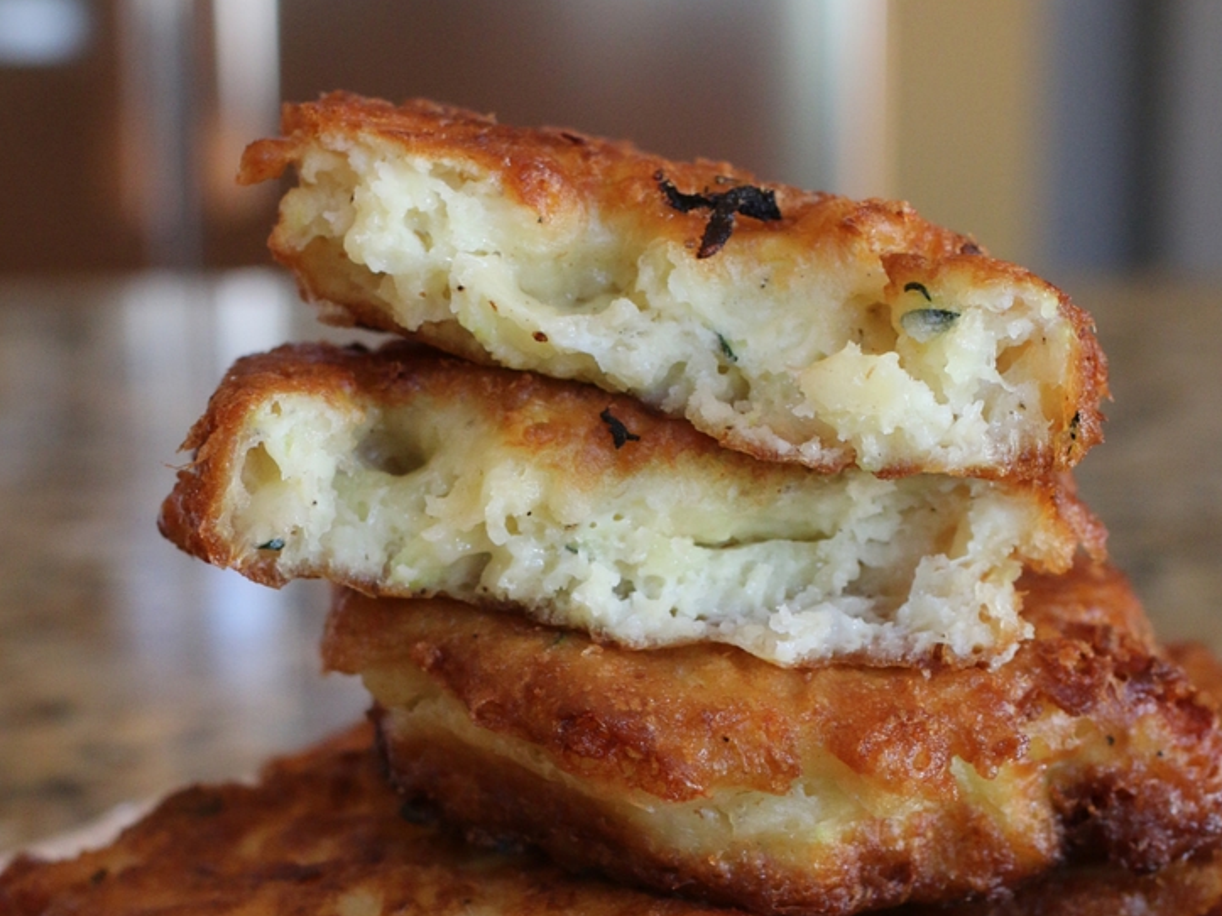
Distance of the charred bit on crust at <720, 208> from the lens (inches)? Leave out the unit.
10.2
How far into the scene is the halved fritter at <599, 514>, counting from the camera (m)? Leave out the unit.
0.259
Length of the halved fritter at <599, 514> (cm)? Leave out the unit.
7.3
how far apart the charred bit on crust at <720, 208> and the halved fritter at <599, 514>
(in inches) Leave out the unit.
1.0
